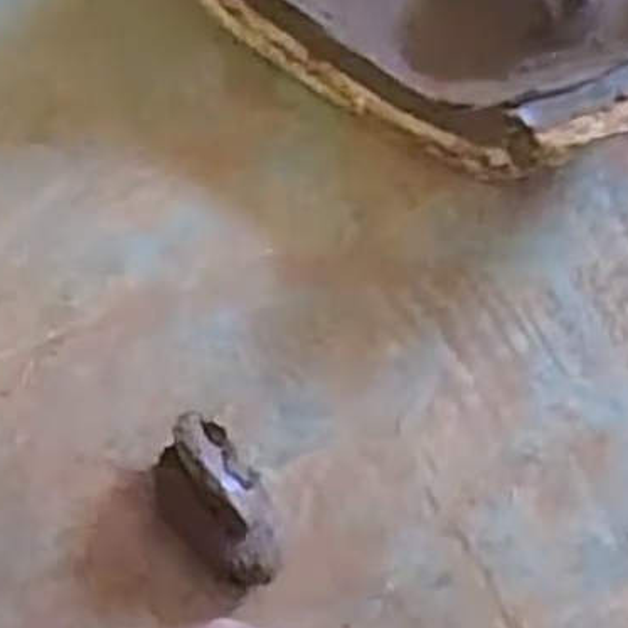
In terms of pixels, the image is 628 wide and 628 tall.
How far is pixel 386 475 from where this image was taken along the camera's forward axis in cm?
49.2

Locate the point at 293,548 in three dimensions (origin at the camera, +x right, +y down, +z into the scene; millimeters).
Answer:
(-9, 98, 482)

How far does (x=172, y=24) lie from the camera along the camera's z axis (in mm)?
576

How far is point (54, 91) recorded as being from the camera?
1.885ft

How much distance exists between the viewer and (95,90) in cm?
57.4

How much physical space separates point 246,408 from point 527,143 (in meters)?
0.17

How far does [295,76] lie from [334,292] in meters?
0.11

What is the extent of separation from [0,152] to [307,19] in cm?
16.7

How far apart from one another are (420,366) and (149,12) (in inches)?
9.12

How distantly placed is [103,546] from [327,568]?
0.313ft

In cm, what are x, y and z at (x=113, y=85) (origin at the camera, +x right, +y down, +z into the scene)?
(-10.1, -11.6, 57.5)

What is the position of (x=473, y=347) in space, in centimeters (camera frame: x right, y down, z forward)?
(7.1, 1.5, 51.5)

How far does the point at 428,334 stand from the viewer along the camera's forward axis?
1.702 feet

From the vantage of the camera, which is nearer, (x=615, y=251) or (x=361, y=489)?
(x=361, y=489)

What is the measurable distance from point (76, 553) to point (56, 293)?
123mm

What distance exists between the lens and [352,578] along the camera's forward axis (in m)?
0.48

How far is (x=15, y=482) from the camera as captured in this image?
49.9cm

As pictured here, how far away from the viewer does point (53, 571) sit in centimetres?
48.6

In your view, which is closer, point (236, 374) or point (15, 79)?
point (236, 374)

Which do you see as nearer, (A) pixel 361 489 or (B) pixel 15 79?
(A) pixel 361 489

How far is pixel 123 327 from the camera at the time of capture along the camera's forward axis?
526 mm
